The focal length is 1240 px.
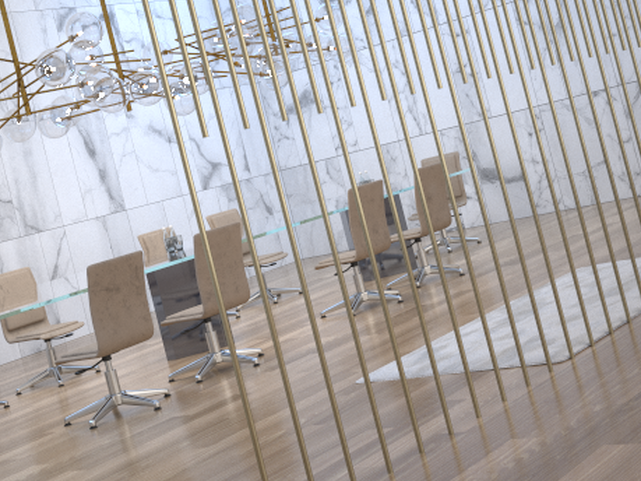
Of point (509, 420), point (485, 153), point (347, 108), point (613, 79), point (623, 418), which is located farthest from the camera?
point (347, 108)

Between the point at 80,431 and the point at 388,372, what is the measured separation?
2045 mm

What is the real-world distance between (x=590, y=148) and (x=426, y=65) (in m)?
2.32

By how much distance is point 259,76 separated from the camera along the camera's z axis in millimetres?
12267

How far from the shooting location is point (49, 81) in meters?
8.65

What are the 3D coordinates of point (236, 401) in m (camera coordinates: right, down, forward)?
(-0.50, 0.96, 7.48)

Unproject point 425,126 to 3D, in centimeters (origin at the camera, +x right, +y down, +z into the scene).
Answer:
(130, -143, 1551)

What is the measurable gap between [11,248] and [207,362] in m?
5.27

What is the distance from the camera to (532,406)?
18.4 feet

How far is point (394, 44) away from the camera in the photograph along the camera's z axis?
15.5 m

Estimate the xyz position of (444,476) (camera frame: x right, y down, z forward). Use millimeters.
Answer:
(469, 890, 4850)

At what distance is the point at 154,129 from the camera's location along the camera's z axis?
50.0 ft

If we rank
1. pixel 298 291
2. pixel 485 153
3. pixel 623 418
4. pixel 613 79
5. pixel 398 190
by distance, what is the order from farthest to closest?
1. pixel 485 153
2. pixel 613 79
3. pixel 298 291
4. pixel 398 190
5. pixel 623 418

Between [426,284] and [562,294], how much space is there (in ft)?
8.49

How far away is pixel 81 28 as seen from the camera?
350 inches

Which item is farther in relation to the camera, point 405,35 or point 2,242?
point 405,35

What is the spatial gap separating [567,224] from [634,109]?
1.83 meters

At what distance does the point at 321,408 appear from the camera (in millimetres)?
6668

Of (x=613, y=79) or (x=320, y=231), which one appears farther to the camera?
(x=320, y=231)

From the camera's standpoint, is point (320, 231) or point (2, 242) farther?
point (320, 231)

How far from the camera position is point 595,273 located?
674 cm

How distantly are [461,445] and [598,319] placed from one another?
2187 mm

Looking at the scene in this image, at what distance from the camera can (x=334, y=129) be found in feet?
53.6
